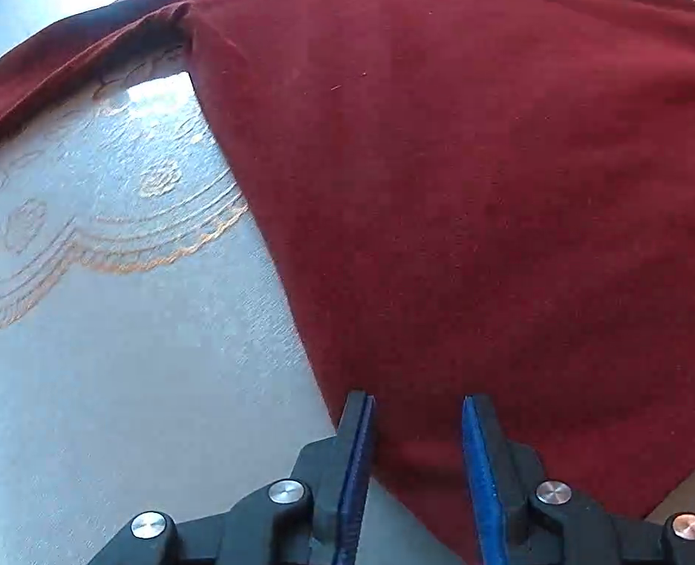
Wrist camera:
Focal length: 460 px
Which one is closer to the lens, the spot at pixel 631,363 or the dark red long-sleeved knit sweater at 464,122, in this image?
the spot at pixel 631,363
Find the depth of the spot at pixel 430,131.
175 millimetres
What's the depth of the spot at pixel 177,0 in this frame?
266 millimetres
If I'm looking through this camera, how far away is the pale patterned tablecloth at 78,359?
161 millimetres
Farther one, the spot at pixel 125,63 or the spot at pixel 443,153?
the spot at pixel 125,63
